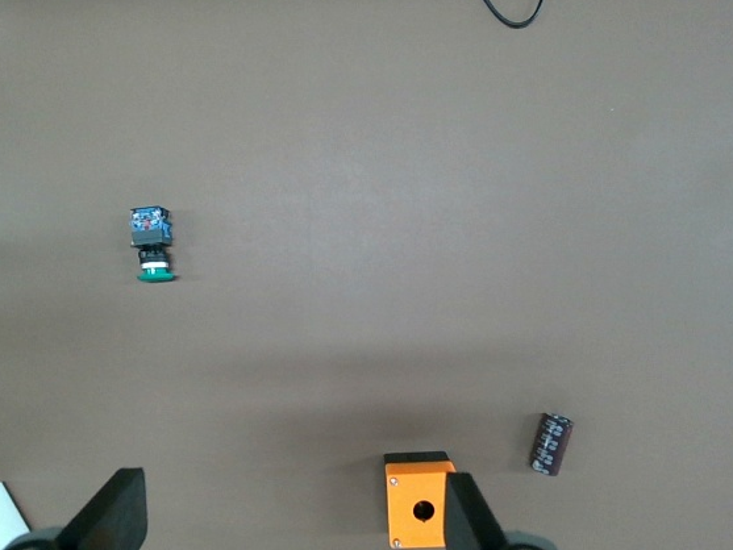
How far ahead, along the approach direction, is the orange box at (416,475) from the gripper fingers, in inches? 13.6 inches.
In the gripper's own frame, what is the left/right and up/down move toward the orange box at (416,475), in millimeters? Right 100 millimeters; down 164 millimeters.
